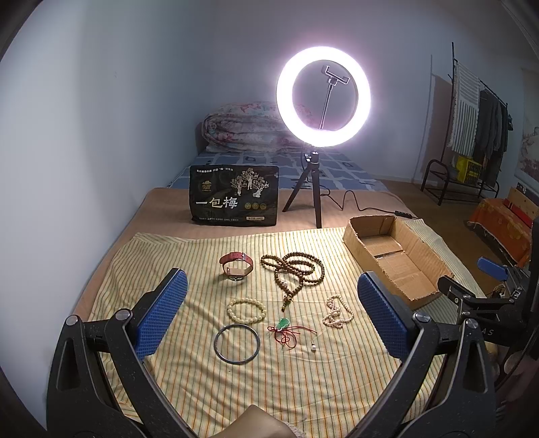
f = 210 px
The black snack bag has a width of 160 millimetres.
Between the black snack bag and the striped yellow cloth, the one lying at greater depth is the black snack bag.
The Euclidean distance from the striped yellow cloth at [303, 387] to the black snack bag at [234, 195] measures 457 millimetres.
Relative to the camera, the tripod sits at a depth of 546 millimetres.
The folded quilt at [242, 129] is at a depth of 1188 millimetres.
